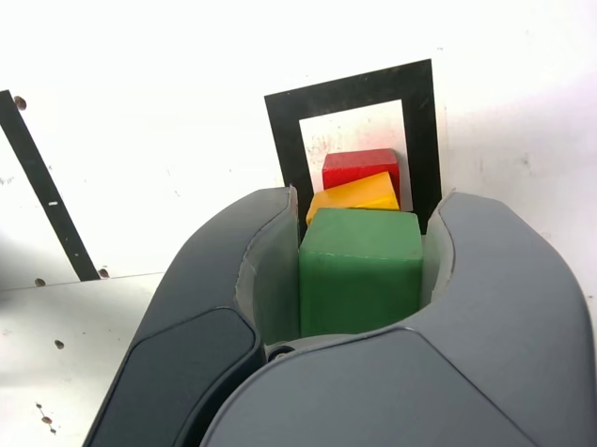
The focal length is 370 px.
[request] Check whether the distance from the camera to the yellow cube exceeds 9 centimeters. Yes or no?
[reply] yes
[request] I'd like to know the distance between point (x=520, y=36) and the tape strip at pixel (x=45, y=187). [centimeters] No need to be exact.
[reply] 32 centimeters
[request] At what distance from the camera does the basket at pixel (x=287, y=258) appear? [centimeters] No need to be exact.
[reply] I can't find the basket in this picture.
